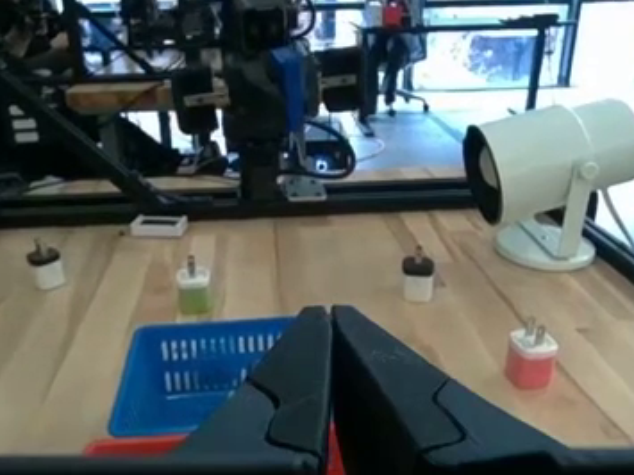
From this vantage point, how far off is the spot at x=547, y=329?
Answer: Approximately 52.1 cm.
Work out whether the spot at x=424, y=322 or the spot at x=233, y=227 is the more distant one.
Answer: The more distant is the spot at x=233, y=227.
How far from the camera would you say the spot at x=184, y=68 is?
Answer: 53.6 cm from the camera.
As seen in the photo, which lies farther from the camera: the spot at x=13, y=52 or the spot at x=477, y=272?
Answer: My answer is the spot at x=13, y=52.
